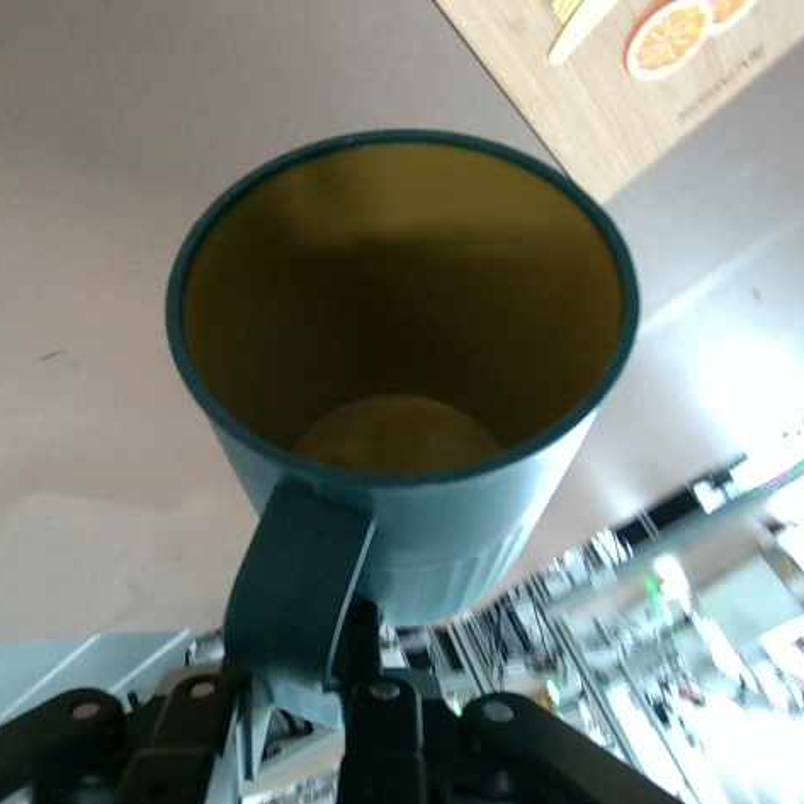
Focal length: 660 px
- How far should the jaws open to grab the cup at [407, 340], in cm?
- 7.1 cm
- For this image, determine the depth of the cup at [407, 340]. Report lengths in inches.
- 7.3 in
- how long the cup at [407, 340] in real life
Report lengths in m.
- 0.110 m
